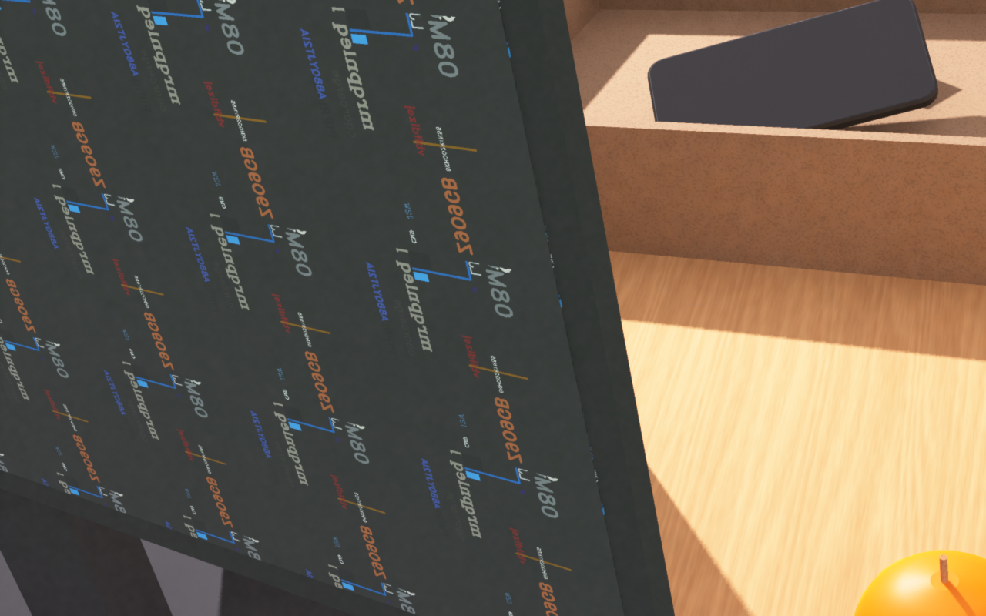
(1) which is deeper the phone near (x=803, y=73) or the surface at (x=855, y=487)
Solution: phone near (x=803, y=73)
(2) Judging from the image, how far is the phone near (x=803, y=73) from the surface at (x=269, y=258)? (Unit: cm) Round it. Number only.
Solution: 55
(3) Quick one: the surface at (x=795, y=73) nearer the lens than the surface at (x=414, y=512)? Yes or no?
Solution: no
